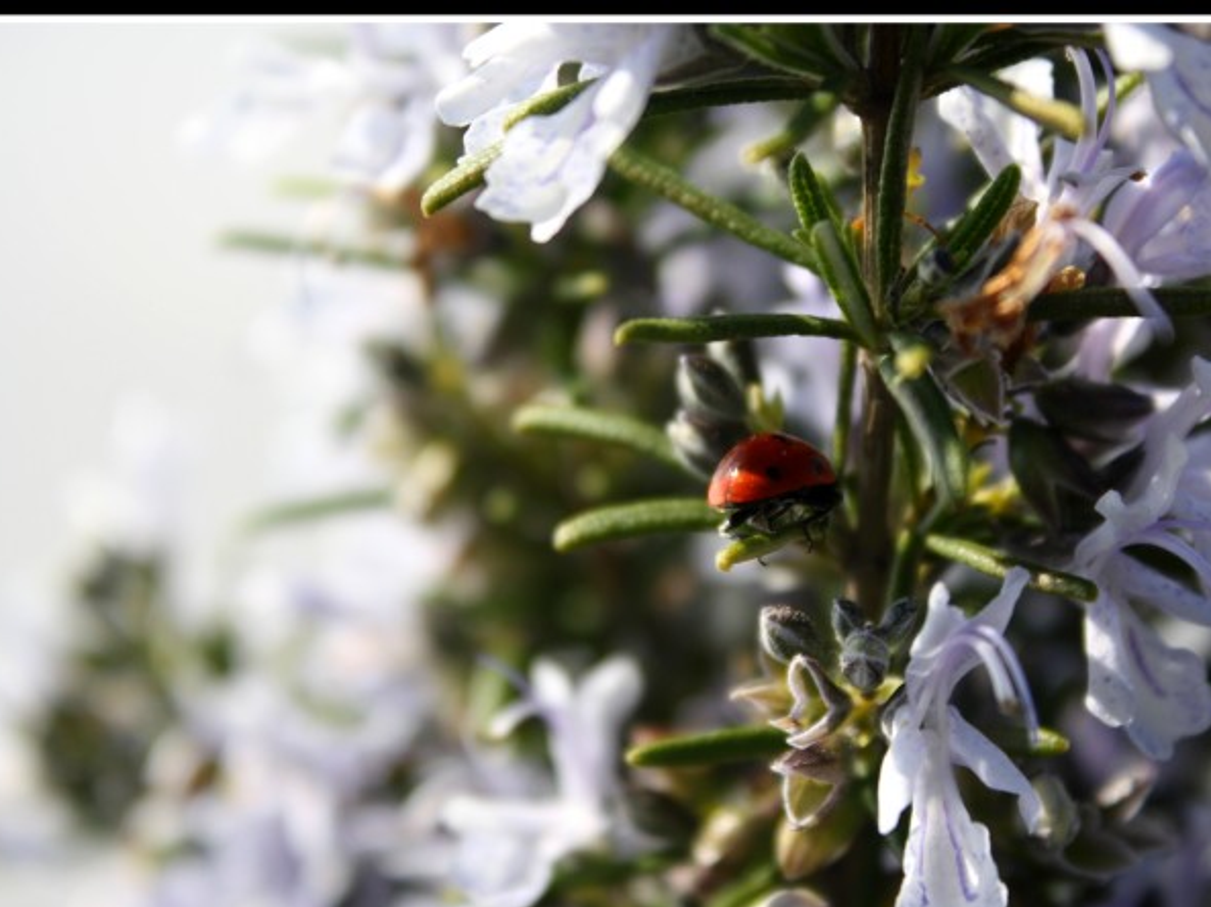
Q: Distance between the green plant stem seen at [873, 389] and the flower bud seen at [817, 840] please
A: 1.0 inches
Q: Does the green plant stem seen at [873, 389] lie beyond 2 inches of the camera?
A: yes
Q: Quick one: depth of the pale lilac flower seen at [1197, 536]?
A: 5.2 inches
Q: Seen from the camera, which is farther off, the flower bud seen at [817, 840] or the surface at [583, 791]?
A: the surface at [583, 791]
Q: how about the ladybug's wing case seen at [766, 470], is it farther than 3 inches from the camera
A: yes
